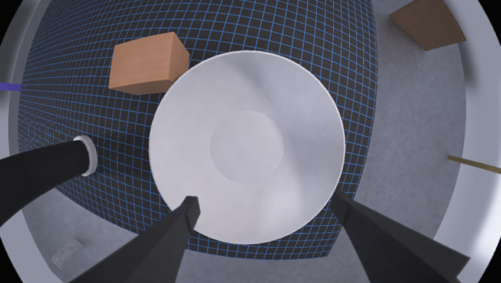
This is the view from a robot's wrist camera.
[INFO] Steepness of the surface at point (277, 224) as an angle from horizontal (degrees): 71°
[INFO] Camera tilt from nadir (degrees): 8°
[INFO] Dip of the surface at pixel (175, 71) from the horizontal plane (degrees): 90°
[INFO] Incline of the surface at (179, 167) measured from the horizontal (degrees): 42°
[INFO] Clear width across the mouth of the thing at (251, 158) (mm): 255 millimeters
